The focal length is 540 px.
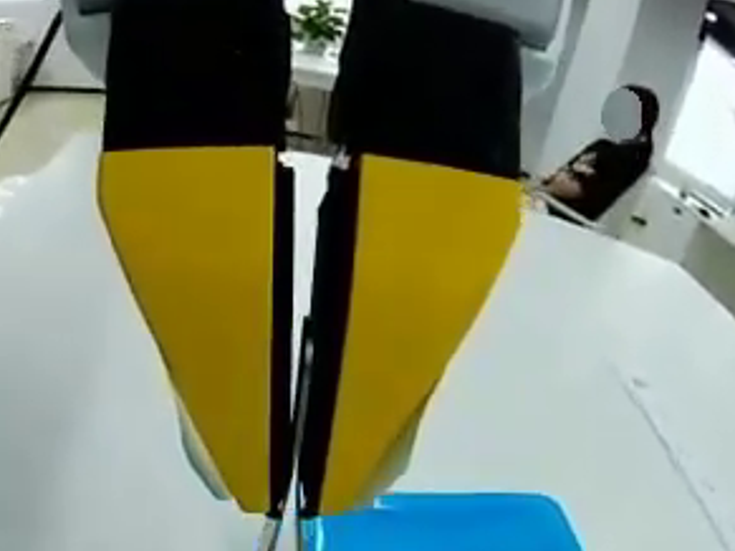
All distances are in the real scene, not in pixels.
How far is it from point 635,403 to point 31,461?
0.47 meters

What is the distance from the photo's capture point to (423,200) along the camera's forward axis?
0.203 ft

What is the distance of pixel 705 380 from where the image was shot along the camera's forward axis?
1.814ft

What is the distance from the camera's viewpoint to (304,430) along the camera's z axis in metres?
0.07

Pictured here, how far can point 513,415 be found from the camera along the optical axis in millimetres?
360

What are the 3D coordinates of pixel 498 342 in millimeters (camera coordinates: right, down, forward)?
(113, 54, 446)

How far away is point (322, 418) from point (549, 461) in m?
0.31

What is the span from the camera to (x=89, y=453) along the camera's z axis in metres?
0.22

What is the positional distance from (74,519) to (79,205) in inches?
13.99

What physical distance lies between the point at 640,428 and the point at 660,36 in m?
4.54

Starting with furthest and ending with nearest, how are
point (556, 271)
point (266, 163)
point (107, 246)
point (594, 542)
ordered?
point (556, 271), point (107, 246), point (594, 542), point (266, 163)

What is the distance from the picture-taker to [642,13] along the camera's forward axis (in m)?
3.56

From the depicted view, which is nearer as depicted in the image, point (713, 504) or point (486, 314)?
point (713, 504)

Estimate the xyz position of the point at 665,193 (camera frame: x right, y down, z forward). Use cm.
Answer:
(194.1, -61.6, 308.1)

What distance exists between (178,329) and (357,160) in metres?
0.03

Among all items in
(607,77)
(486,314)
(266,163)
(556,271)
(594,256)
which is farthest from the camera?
(607,77)

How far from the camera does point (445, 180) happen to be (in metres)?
0.06

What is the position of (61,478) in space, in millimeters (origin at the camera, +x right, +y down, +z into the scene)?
(-140, 90, 203)

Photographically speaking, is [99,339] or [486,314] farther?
[486,314]

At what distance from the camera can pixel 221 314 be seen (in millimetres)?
58

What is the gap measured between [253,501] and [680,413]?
521 mm

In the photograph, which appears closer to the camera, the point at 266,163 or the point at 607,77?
the point at 266,163

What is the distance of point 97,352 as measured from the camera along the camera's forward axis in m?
0.29
